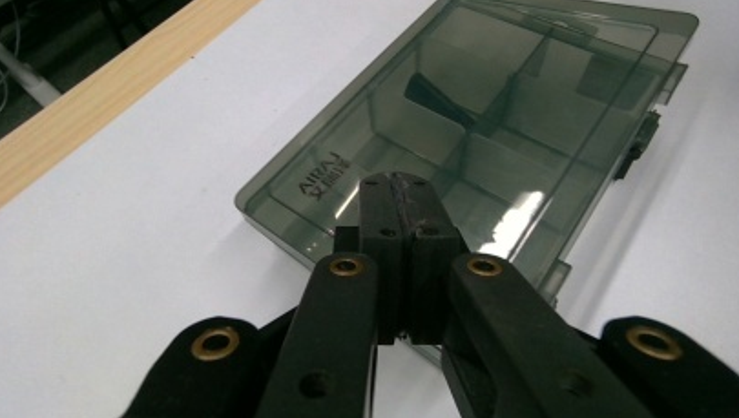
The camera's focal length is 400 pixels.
Looking through the camera, the surface at <612, 114> is about 8in away.
The camera is separated from the surface at <137, 260> by 9in.
The 3D distance between the surface at <218, 349> and the surface at <137, 260> comes to 8in.
Looking through the camera, the surface at <409, 135> is about 9in away.
The z-distance from the camera to the surface at <685, 176> is 9in.
Between the surface at <435, 393> and the surface at <216, 61>, the greater distance from the camera belongs to the surface at <216, 61>.
The estimated distance from the surface at <685, 176> to the surface at <216, 61> is 13in.
